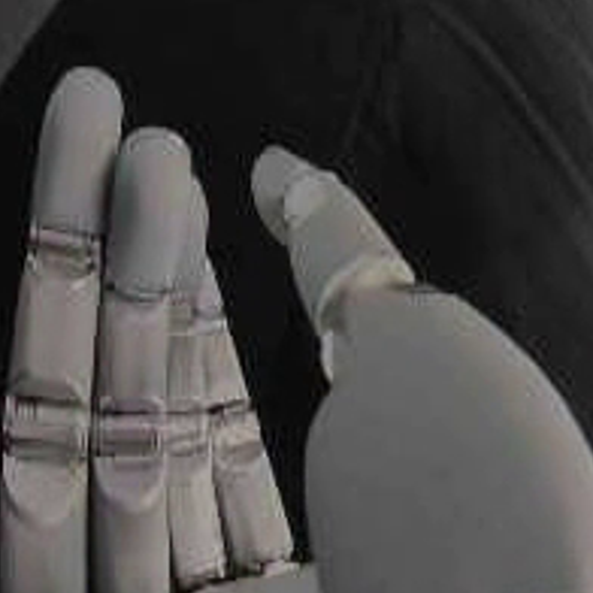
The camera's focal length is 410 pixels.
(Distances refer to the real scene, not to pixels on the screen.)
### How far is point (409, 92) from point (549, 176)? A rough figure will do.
51 cm.

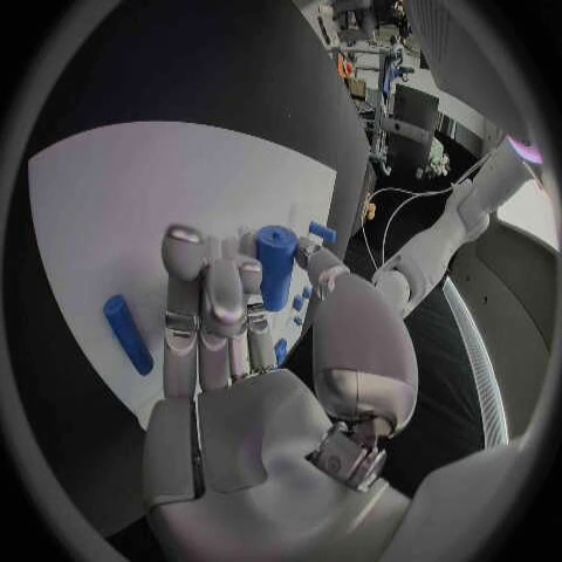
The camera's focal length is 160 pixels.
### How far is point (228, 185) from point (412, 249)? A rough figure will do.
40 cm.

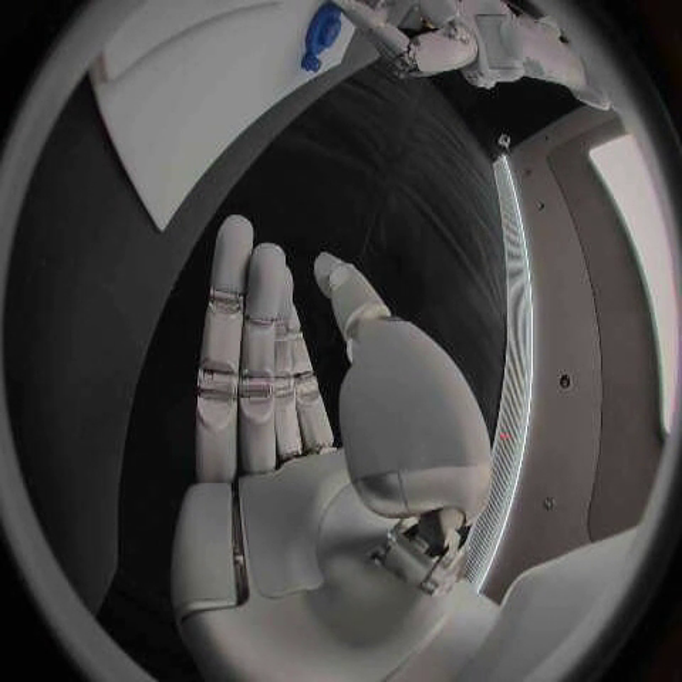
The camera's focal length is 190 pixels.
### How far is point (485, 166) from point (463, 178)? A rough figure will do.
95 cm.

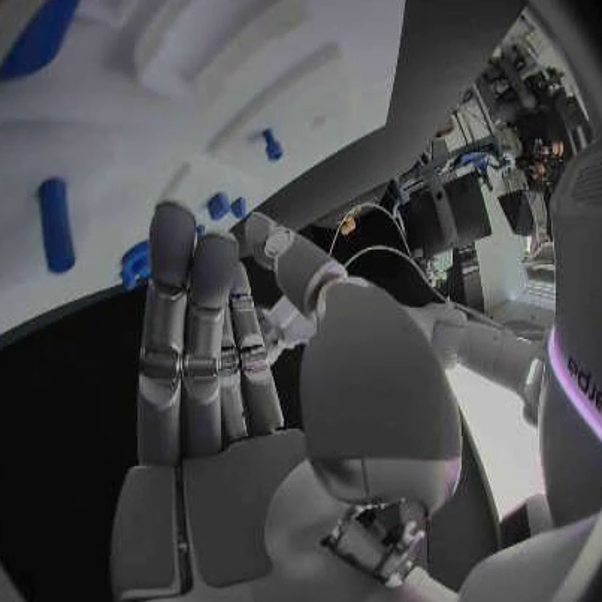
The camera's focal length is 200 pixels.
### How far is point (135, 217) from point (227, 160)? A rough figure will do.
9 cm.

